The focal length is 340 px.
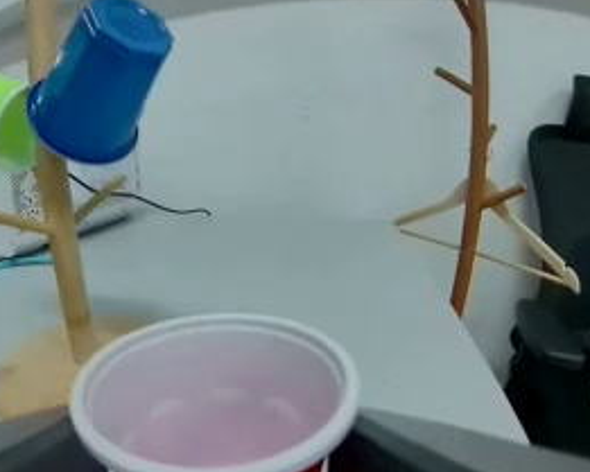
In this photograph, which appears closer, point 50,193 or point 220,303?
point 50,193

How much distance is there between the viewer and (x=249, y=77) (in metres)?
0.909

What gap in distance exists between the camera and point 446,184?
0.926 meters

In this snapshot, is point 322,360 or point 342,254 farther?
point 342,254

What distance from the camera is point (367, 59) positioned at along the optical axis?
87.1 cm

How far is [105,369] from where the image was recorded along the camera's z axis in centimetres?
8.2

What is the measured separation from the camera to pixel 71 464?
60mm

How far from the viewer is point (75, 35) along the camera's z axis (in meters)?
0.126

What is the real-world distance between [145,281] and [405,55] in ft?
2.815

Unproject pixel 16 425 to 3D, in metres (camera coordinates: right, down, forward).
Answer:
(-0.062, 0.045, 0.055)

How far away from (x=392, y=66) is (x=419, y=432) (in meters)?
0.965

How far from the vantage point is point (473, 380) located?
254mm

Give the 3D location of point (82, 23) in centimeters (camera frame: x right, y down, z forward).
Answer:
(-9.4, -10.2, 12.3)

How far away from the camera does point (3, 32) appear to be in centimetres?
91.1

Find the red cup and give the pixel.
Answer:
(213, 448)

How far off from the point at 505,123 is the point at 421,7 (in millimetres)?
374

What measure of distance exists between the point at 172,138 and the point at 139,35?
90.7 centimetres

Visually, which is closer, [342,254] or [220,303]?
[220,303]
